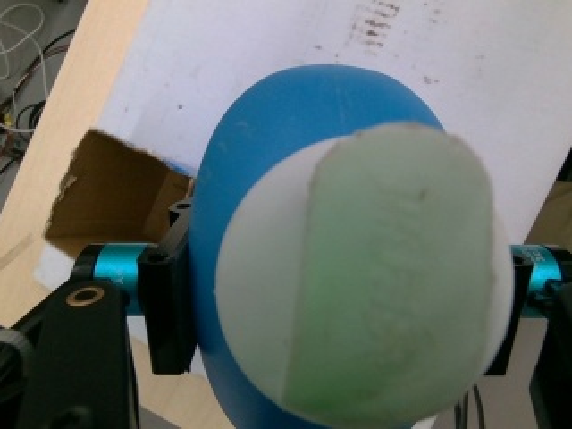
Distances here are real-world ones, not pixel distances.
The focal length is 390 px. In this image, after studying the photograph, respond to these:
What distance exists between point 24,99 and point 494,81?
137.1 centimetres

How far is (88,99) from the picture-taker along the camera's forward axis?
0.489 meters

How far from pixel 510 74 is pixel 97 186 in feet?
1.412

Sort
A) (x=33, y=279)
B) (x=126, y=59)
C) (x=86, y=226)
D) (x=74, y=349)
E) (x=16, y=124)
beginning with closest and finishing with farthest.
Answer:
(x=74, y=349) → (x=86, y=226) → (x=126, y=59) → (x=33, y=279) → (x=16, y=124)

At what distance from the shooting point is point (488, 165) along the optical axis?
0.414 m

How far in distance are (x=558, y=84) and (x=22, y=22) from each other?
1.497 metres

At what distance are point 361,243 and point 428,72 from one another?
1.381ft

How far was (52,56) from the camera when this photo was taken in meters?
1.230

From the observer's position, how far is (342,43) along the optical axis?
0.434 m

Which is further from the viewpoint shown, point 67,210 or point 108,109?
point 108,109

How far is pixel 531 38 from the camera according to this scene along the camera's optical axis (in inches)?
16.07

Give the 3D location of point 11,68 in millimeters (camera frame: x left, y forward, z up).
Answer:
(893, 1246, 474)

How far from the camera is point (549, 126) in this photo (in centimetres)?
40.6

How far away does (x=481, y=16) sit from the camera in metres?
0.415

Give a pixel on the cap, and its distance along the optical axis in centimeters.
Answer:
(360, 276), 6.0 centimeters

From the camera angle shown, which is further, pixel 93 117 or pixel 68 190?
pixel 93 117

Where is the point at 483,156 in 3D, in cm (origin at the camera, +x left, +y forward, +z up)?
(-21.1, 41.4, 6.2)

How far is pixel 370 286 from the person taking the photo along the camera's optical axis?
0.196 feet
